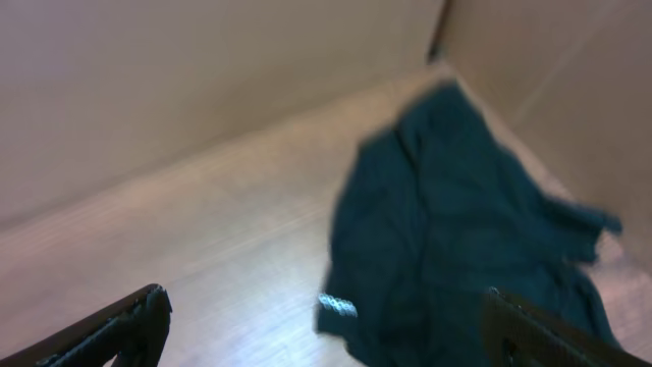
> Is 65 cm more than the distance from the fingertips to the black fabric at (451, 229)?
yes
